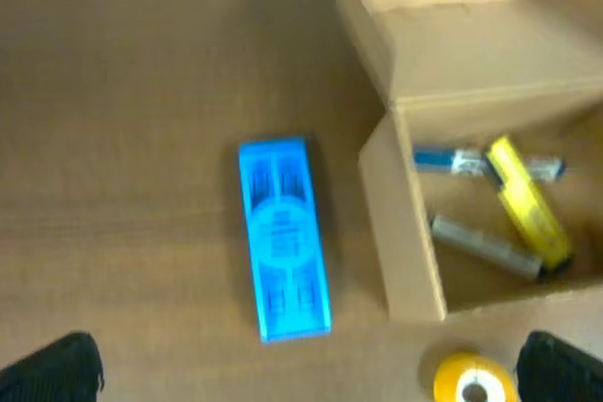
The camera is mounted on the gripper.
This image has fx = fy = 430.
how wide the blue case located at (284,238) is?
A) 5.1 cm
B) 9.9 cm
A
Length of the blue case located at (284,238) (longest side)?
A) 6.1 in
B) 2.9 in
A
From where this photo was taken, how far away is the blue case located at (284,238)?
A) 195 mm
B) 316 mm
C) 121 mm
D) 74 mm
B
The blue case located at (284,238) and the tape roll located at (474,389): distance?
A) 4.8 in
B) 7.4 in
B
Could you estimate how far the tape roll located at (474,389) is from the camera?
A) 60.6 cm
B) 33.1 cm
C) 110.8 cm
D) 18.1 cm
B
